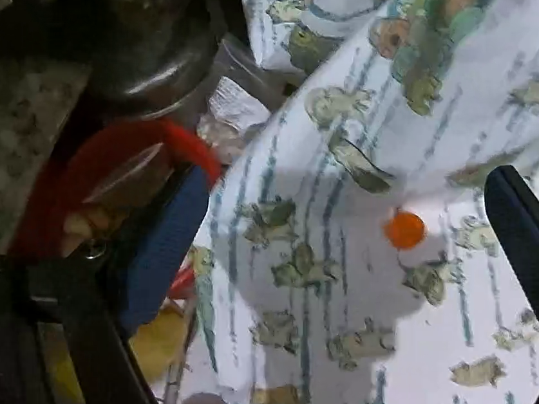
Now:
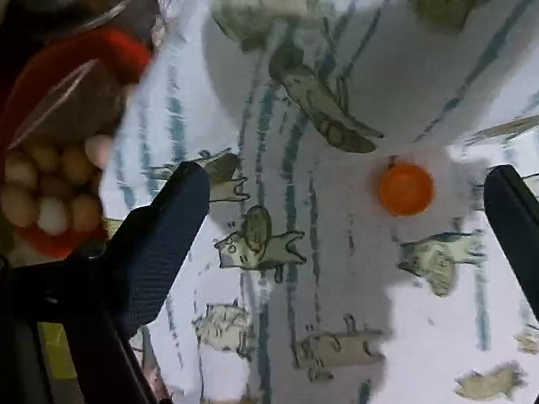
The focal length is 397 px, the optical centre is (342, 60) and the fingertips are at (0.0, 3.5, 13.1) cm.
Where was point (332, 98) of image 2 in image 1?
[364, 157]
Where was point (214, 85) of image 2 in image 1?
[297, 150]
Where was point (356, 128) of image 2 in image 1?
[378, 174]
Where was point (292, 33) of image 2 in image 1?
[343, 122]
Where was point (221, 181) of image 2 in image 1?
[280, 224]
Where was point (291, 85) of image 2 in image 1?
[338, 153]
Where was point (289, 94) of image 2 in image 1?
[336, 159]
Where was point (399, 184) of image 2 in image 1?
[401, 228]
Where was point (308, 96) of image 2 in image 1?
[348, 158]
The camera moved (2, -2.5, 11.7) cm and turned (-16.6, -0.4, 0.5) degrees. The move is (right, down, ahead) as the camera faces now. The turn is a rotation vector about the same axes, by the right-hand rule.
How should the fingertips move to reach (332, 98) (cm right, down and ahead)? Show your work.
Same point in image 1: (364, 157)
Lens distortion: too large to triangulate
Estimated depth ~ 14.4 cm
Right of the camera = (x - centre x) * depth / focal length = (332 - 342) * 14.4 / 397 = -0.4 cm
Down from the camera = (y - centre y) * depth / focal length = (98 - 60) * 14.4 / 397 = 1.4 cm
From the fingertips = (right, down, depth) - fingertips = (-0.4, 1.4, 14.4) - (0.0, 3.5, 13.1) = (-0.4, -2.1, 1.3) cm
If I closed now, would that point be between the fingertips? no
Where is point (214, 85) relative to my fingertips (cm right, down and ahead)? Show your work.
Same point in image 1: (297, 150)
Lens distortion: small
Corrected for the turn = (297, 150) rotated by (16.6, 0.4, -0.5) degrees = (301, 34)
Disparity in x = 301 - 214 = 87 px
Pixels from centre = 301 - 342 = -41 px
Depth = (focal length * move right - pixels from centre * move ahead) / disparity = (397 * 2 - (-41) * 11.7) / 87 = (794 - (-479.7)) / 87 = 1273.7 / 87 = 14.6 cm
Right of the camera ~ -4.9 cm
Down from the camera ~ 1.0 cm
From the fingertips = (right, down, depth) - fingertips = (-4.9, 1.0, 14.6) - (0.0, 3.5, 13.1) = (-4.9, -2.5, 1.5) cm
If I closed now, would that point be between the fingertips? no
